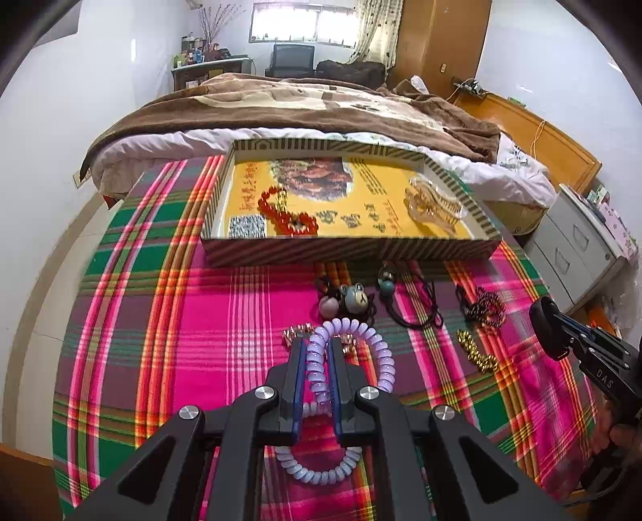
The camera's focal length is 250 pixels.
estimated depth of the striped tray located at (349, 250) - 21 centimeters
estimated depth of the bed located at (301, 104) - 79 centimeters
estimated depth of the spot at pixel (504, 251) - 28 centimeters
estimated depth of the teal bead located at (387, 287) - 20 centimeters
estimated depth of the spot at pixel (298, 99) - 85 centimeters
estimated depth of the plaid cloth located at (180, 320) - 17 centimeters
